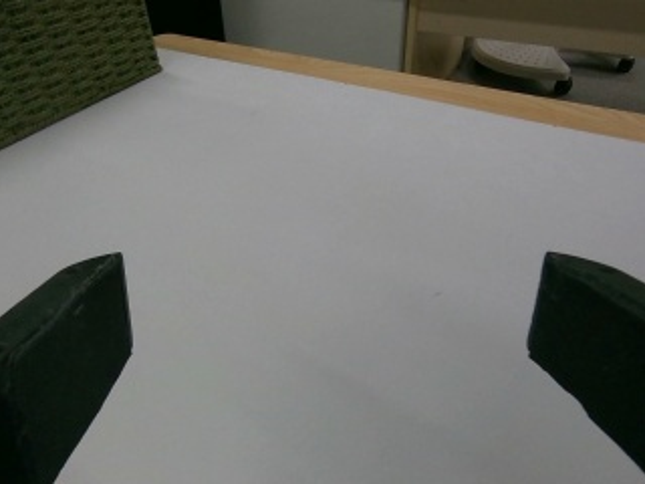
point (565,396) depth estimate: 0.20 m
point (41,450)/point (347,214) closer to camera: point (41,450)
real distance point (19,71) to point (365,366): 0.41 m
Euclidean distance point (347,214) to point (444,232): 0.06 m
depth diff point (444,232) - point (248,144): -0.09 m
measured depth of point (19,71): 0.38 m
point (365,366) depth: 0.22 m
